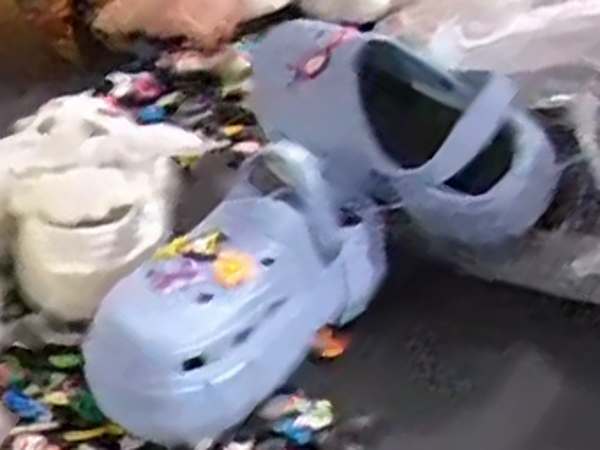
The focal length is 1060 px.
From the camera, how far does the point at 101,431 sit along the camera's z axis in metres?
0.66

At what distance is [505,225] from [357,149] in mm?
121

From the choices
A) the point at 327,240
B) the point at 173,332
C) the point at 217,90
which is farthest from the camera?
the point at 217,90

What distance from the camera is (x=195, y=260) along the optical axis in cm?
65.3

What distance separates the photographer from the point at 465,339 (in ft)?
2.62

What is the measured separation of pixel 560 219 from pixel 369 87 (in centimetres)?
16.6

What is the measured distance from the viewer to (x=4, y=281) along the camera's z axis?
74.0 centimetres

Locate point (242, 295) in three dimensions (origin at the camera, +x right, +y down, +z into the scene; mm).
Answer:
(-35, 43, 648)

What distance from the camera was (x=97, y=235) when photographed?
27.38 inches

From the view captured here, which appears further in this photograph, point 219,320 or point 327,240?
point 327,240

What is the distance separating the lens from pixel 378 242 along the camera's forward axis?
752 millimetres

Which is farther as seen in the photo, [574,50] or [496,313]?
[574,50]

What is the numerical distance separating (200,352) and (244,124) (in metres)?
0.40

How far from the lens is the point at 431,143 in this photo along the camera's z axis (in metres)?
0.82

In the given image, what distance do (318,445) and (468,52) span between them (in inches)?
13.01

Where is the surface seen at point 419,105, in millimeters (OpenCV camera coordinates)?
(88, -89, 783)

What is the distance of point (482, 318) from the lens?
0.79 meters

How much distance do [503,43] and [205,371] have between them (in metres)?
0.38

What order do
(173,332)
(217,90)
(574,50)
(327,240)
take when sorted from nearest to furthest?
(173,332) < (327,240) < (574,50) < (217,90)

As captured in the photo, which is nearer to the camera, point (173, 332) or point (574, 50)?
point (173, 332)

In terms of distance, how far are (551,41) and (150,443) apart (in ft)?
1.57

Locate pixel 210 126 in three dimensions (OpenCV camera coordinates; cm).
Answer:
(-8.7, -9.7, 103.7)

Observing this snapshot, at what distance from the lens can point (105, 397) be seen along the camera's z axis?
64.7 cm
